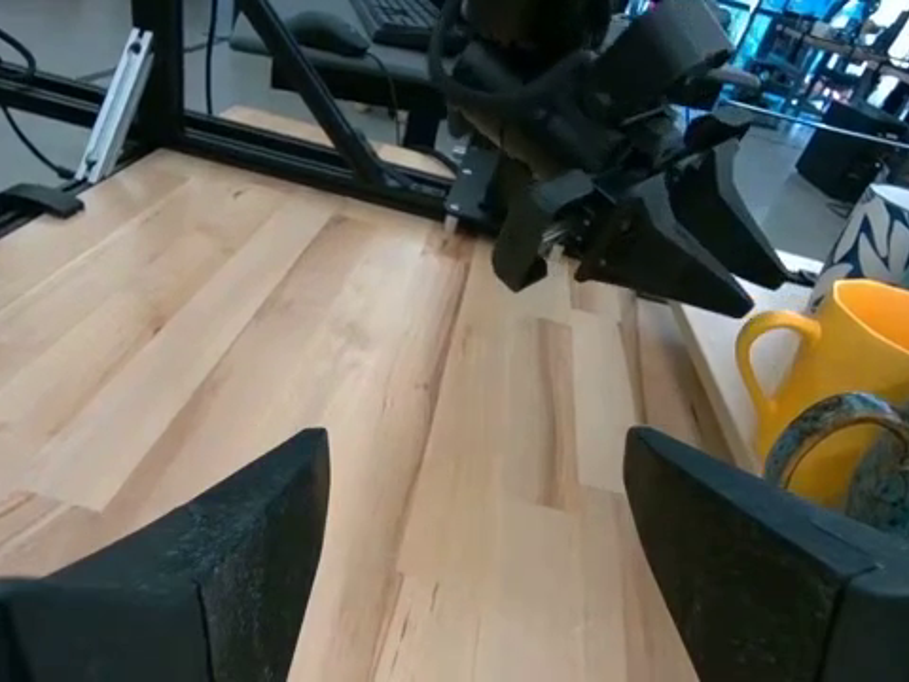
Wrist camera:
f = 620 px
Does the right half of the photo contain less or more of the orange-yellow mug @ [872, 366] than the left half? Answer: more
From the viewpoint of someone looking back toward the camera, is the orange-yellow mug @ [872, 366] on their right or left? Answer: left
